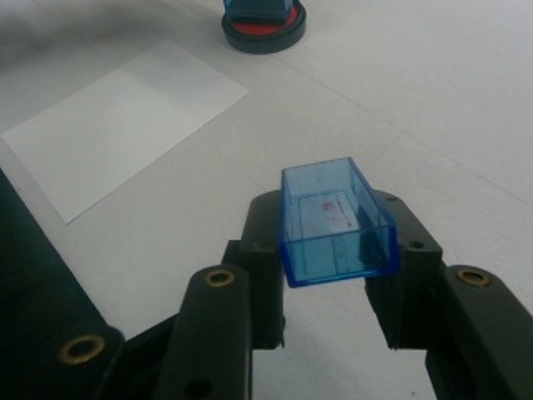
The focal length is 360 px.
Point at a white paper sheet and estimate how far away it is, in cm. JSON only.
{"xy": [84, 145], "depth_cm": 24.7}
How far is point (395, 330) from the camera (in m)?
0.08
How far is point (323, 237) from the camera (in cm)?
7.6
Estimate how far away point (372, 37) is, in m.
0.29
